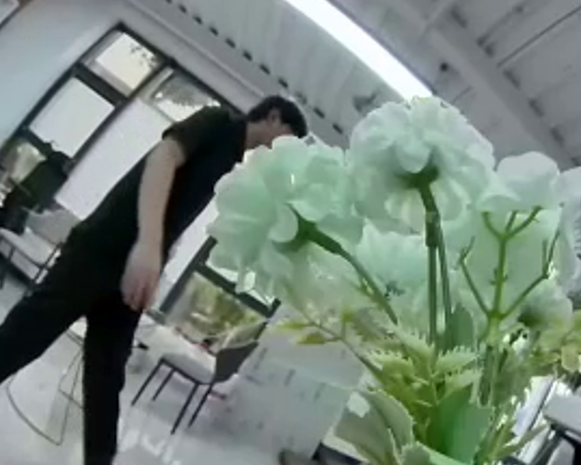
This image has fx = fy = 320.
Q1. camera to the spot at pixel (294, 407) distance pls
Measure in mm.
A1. That's 2524 mm.

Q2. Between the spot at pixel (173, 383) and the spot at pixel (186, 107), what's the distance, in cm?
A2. About 262.2 cm apart.

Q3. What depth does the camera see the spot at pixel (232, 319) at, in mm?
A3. About 3349 mm from the camera.

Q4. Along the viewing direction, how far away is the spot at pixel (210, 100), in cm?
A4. Depth: 370.6 cm.

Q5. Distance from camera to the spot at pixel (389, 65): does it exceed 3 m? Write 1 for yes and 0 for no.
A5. 0

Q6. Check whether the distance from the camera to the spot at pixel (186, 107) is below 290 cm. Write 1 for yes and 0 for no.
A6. 0

